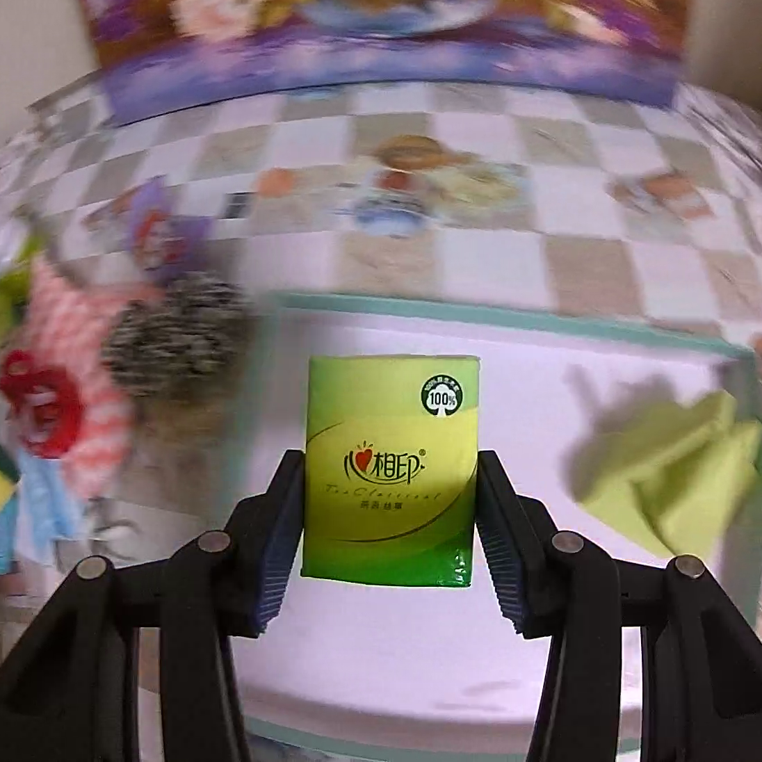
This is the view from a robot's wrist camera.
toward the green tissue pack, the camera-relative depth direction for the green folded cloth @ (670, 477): closer
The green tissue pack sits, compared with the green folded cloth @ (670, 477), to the left in the photo.
